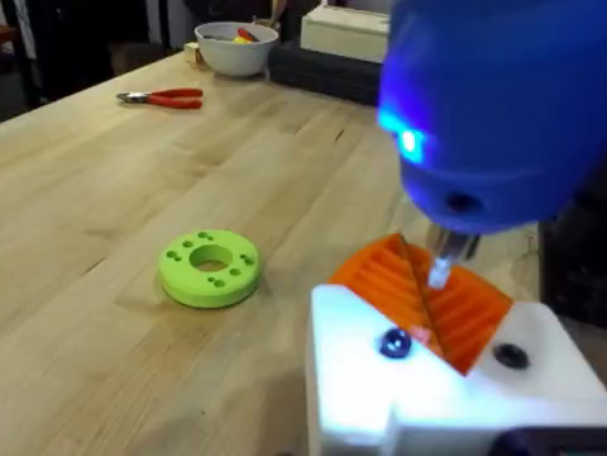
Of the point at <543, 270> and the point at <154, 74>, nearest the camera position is the point at <543, 270>.
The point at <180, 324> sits 360 mm from the camera.
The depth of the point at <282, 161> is 598 mm.
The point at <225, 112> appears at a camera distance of 714 mm.
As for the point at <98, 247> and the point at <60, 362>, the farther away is the point at <98, 247>.
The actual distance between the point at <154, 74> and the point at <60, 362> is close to 631 mm.
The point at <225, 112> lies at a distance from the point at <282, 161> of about 176 mm.
